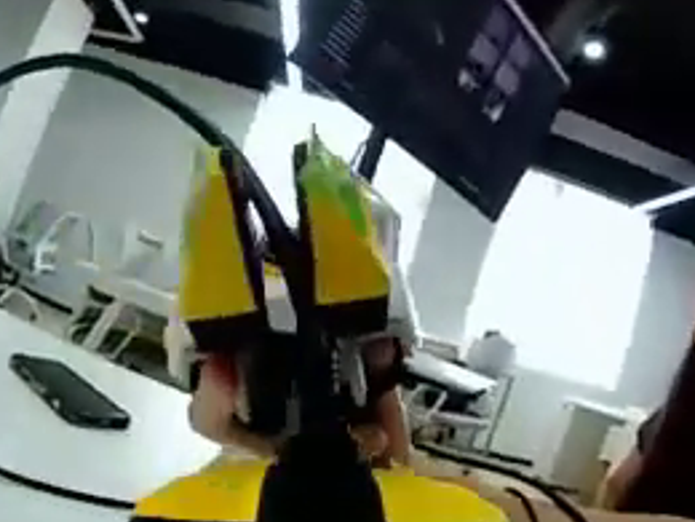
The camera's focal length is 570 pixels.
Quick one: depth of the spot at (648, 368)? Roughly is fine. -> 198 in.
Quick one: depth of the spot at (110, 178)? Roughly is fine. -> 193 in.
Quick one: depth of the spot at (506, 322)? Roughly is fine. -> 196 in.
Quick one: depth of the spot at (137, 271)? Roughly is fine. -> 90 in.
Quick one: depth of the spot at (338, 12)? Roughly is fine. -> 29 in.
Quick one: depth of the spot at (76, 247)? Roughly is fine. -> 176 in.
